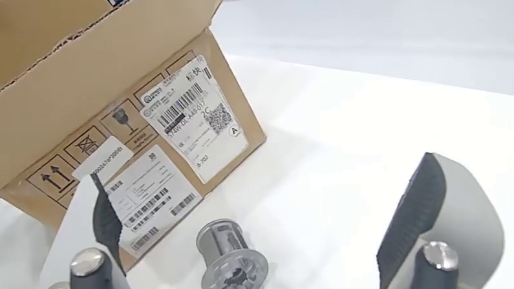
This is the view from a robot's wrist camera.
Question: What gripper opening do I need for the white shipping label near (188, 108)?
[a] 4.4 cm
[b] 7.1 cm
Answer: b

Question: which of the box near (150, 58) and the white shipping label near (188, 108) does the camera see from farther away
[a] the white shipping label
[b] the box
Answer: a

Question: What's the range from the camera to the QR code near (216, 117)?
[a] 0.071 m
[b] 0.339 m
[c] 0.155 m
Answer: b

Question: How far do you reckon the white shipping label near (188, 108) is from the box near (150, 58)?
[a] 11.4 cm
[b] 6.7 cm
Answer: b

